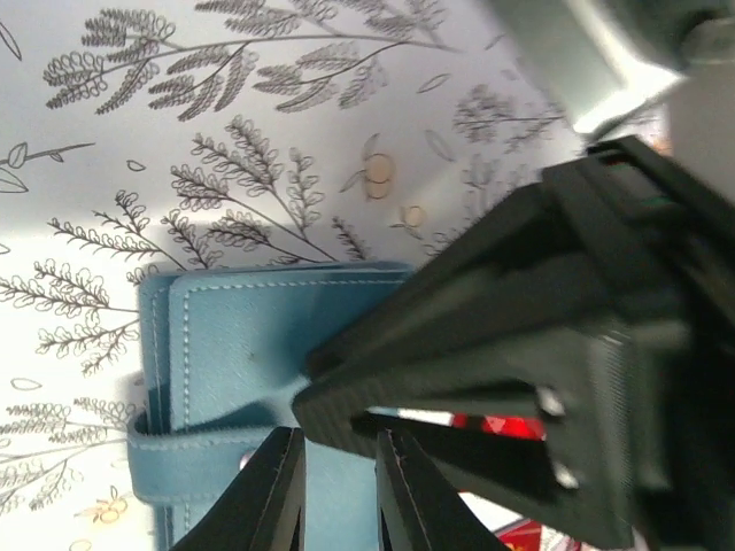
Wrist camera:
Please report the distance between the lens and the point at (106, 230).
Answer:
12.1 cm
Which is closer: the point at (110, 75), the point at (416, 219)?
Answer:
the point at (110, 75)
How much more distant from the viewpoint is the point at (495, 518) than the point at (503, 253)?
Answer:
10.9 cm
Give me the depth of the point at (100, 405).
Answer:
13.4 cm
